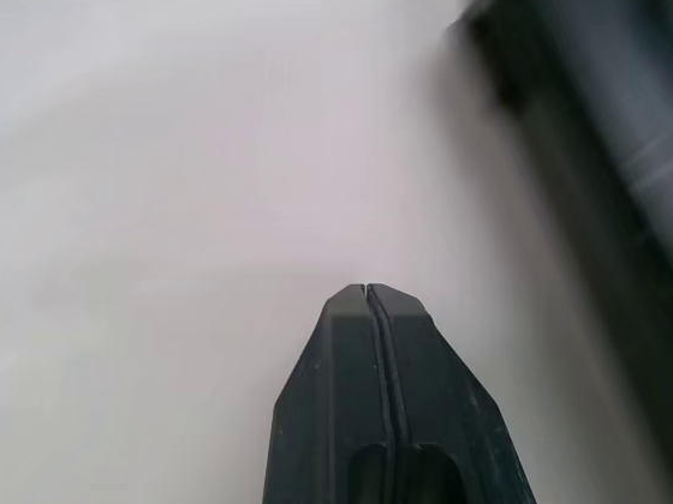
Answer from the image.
What's the camera depth reading for point (498, 207), in cm? A rough figure will do.
10 cm.
What's the camera depth reading for point (450, 159), in cm? A rough figure will do.
11 cm.
What's the camera depth reading for point (659, 201), in cm? A rough figure will do.
8 cm.
What's the camera depth reading for point (657, 227), in cm? A rough figure will do.
8 cm.
What's the camera depth reading for point (520, 187), in cm? A rough figure will do.
10 cm.
What's the camera depth reading for point (404, 120), in cm? A rough figure will do.
11 cm.
